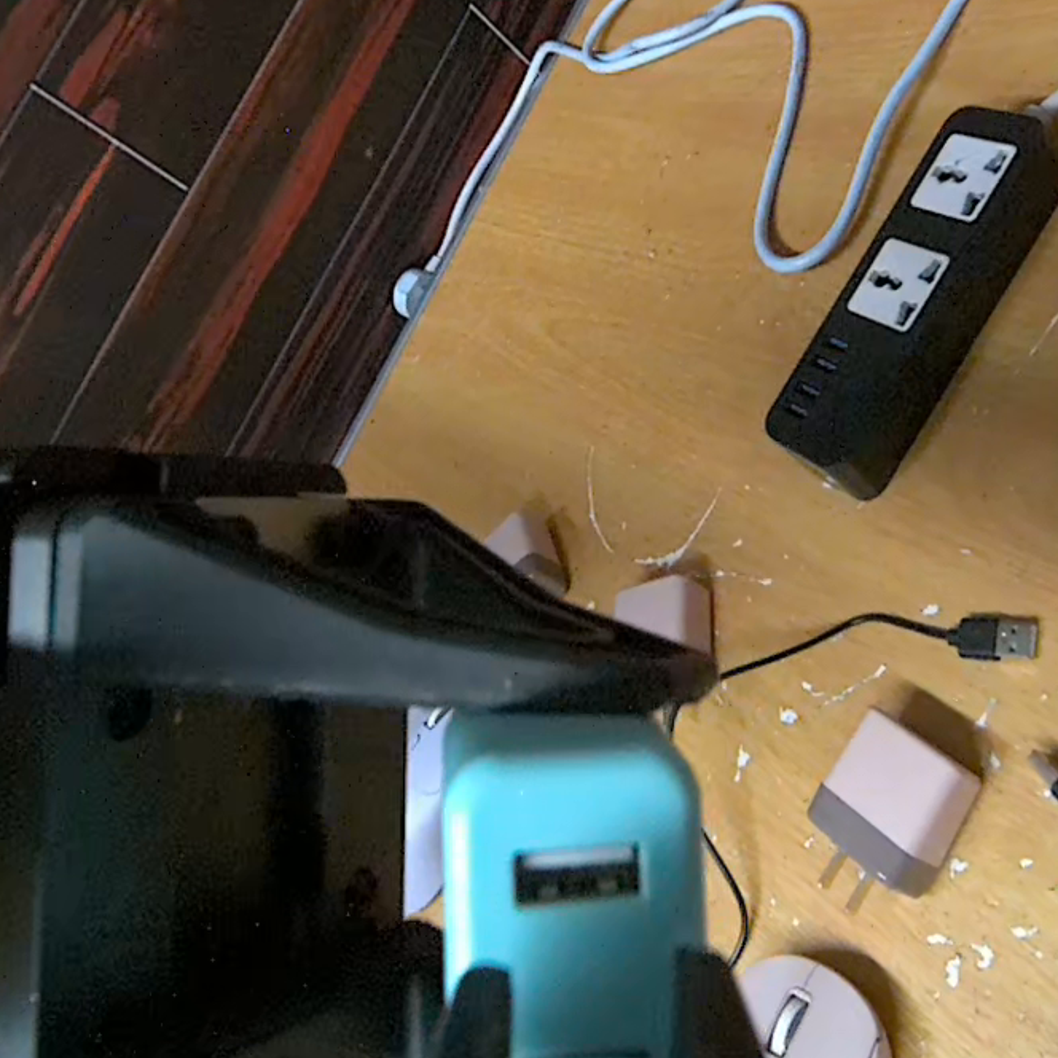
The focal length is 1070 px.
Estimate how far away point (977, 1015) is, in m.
0.339
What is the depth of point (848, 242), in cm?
51.1
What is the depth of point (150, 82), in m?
0.702
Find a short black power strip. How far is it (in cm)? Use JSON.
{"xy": [929, 282], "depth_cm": 42.9}
